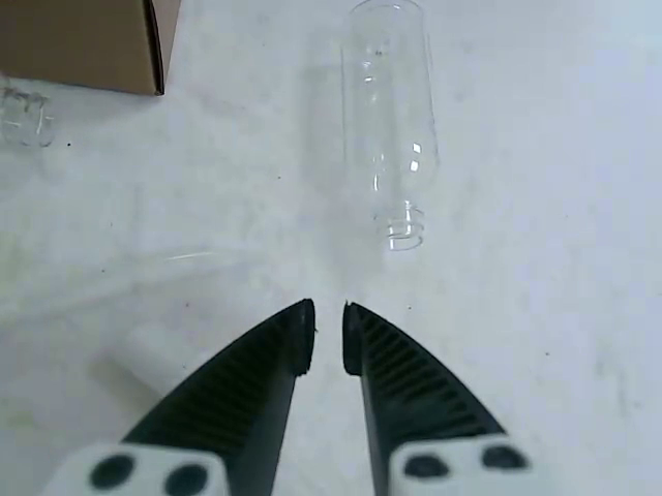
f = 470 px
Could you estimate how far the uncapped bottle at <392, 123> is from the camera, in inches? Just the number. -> 9.8
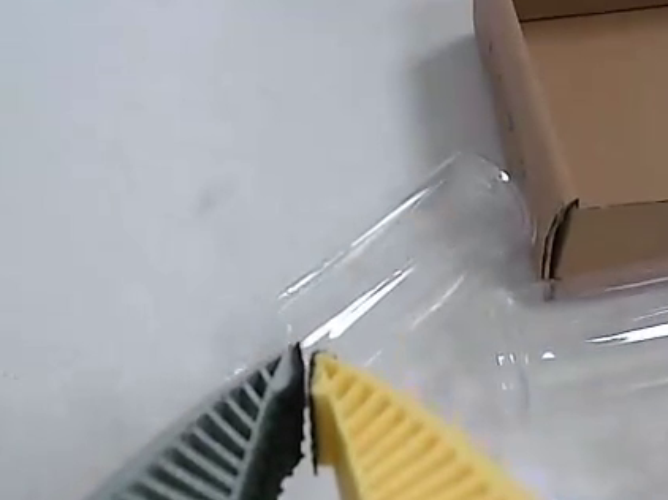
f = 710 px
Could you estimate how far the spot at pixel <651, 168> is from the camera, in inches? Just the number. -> 10.8
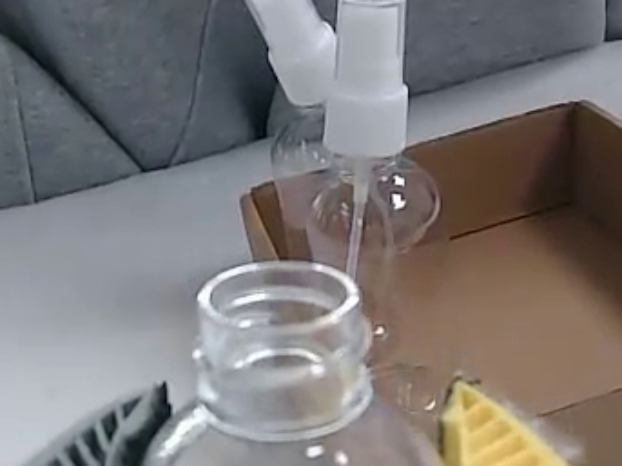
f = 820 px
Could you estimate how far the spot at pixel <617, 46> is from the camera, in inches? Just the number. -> 19.4
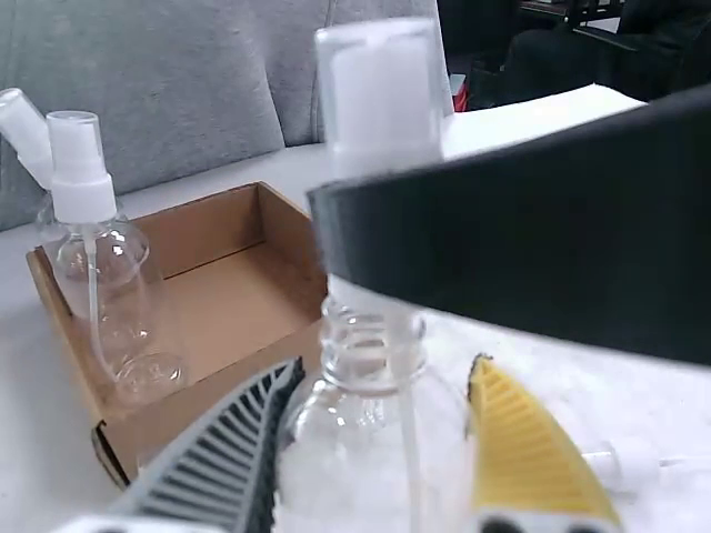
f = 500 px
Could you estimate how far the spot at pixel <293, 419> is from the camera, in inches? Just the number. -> 3.9
